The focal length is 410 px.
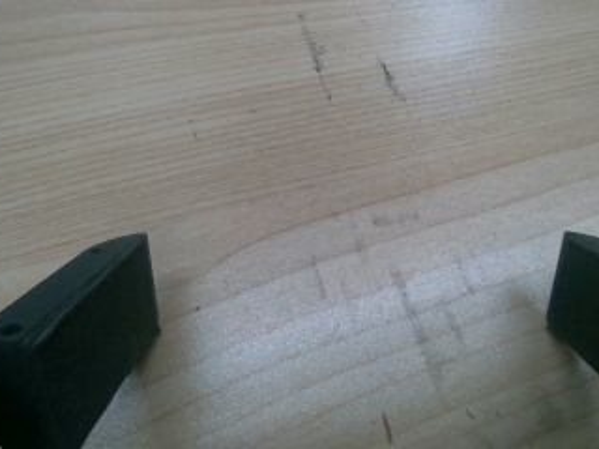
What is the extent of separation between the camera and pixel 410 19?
5.62 inches

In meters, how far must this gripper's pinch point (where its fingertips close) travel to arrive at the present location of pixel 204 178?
0.044

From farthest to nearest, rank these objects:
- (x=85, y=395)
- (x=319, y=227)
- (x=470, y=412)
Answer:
(x=319, y=227) > (x=470, y=412) > (x=85, y=395)

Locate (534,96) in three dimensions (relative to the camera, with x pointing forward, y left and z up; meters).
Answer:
(0.126, -0.075, 0.041)

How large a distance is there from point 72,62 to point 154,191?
0.063 metres

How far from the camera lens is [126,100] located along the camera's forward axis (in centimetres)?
13.0

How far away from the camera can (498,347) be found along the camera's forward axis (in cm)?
9.3

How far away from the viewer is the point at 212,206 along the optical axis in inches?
4.40

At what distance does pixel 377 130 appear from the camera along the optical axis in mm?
122

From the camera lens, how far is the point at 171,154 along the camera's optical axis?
0.120m

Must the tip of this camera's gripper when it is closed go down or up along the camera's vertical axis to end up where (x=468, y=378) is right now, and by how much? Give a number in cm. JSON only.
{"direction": "down", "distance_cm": 2.7}

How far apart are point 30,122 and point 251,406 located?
10.9 cm

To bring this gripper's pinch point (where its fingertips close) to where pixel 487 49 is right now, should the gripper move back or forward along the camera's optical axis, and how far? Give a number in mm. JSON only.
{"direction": "forward", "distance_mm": 22}

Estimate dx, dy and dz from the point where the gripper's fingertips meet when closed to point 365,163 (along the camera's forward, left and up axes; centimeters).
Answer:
(0.3, -0.7, 2.5)

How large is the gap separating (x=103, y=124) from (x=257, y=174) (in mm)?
52

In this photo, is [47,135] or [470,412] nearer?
[470,412]

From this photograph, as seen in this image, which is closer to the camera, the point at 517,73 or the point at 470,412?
the point at 470,412

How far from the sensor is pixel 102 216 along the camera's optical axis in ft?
0.365

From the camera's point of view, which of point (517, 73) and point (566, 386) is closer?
point (566, 386)

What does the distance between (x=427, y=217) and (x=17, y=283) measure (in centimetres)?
10.7

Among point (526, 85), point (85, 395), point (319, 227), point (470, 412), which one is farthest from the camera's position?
point (526, 85)

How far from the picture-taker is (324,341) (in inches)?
3.72

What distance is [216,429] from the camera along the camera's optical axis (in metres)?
0.087

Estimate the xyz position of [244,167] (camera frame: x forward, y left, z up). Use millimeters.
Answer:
(117, 16, 16)

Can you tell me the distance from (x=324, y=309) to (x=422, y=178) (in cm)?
4.7

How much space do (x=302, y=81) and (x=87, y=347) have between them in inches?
3.93

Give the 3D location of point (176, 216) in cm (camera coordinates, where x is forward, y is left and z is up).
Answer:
(11.1, 3.3, 0.2)
